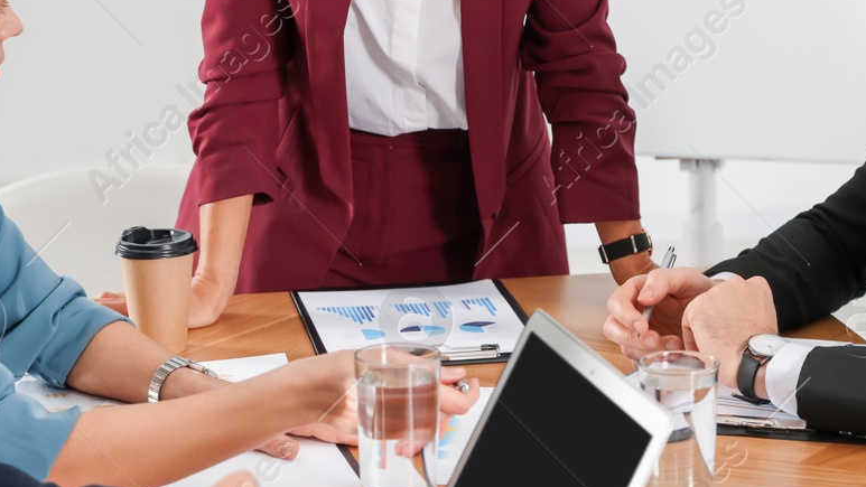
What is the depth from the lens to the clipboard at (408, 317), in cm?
193.6
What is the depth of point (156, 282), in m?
1.747
